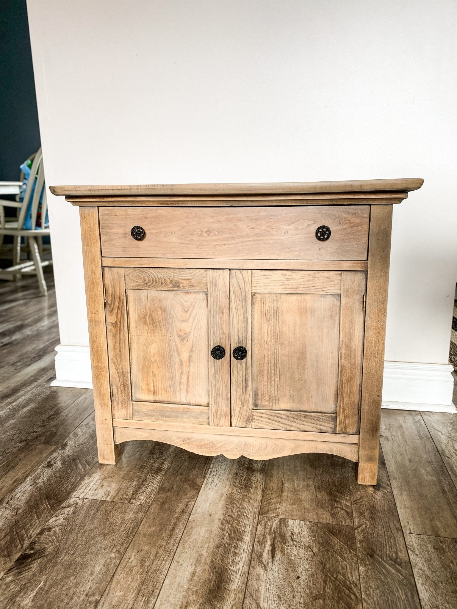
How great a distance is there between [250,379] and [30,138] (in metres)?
4.98

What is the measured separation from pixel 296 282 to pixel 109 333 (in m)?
0.50

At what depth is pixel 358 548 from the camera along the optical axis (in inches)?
36.6

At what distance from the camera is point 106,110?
1.62 m

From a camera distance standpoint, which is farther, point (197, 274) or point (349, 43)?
point (349, 43)

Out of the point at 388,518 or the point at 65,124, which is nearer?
the point at 388,518

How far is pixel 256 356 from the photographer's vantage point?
112 centimetres

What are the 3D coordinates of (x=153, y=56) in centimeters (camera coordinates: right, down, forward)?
(-25, -84, 155)

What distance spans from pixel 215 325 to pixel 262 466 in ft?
1.41

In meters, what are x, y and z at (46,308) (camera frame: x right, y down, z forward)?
(-1.19, 0.03, 2.97)

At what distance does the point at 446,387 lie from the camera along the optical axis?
157cm

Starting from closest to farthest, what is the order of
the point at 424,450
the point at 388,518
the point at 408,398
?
1. the point at 388,518
2. the point at 424,450
3. the point at 408,398

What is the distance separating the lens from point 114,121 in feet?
5.31

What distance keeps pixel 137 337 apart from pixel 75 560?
51 cm

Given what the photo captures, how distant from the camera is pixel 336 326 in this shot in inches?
42.6

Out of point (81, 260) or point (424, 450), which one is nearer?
point (424, 450)

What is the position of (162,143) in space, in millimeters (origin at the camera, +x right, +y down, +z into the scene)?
(-232, -564, 1599)

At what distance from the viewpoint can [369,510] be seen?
3.45ft

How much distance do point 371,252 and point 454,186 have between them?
2.10 ft

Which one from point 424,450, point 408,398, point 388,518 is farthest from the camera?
point 408,398

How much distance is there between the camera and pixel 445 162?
4.76 feet

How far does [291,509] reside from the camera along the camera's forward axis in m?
1.06

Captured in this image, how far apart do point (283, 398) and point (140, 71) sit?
121cm
